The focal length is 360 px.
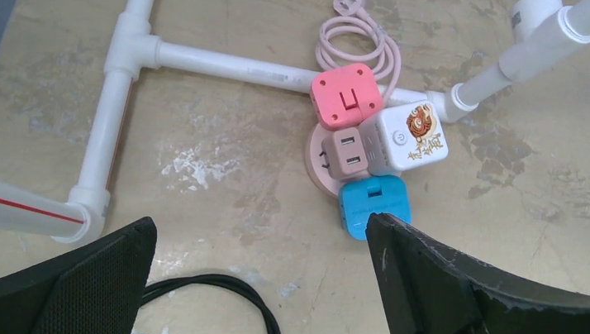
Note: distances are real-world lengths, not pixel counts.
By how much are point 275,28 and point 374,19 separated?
0.13m

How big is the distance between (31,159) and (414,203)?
394 millimetres

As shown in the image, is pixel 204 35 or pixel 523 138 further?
pixel 523 138

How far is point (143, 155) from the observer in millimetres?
353

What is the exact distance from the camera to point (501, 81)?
330mm

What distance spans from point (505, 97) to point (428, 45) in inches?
4.69

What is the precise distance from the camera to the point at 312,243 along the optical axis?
36.3cm

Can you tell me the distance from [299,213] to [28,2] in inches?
14.68

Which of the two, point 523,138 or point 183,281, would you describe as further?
point 523,138

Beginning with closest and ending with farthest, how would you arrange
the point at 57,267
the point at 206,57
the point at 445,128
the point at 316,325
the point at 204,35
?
the point at 57,267 < the point at 316,325 < the point at 206,57 < the point at 204,35 < the point at 445,128

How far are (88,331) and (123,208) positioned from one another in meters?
0.27

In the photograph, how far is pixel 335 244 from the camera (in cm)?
36.7

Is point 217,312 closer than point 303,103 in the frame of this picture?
Yes

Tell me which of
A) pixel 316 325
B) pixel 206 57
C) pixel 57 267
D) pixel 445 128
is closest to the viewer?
pixel 57 267

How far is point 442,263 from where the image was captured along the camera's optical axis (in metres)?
0.09

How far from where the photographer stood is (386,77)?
42.3 cm

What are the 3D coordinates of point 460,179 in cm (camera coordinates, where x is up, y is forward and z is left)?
(-1.5, 41.5, -19.2)

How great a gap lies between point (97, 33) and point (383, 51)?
0.32 m

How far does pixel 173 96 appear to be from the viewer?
37.5 centimetres

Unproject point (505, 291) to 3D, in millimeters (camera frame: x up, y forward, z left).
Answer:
(-26, 74, -43)

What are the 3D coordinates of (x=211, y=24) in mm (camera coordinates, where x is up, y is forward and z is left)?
(166, 407, 98)

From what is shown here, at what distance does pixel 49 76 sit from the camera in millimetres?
357

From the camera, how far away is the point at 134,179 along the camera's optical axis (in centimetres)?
34.5
